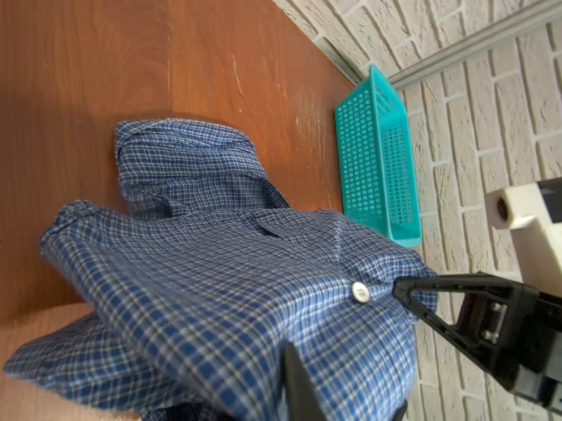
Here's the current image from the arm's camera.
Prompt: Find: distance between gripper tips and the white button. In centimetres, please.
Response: 7.8 cm.

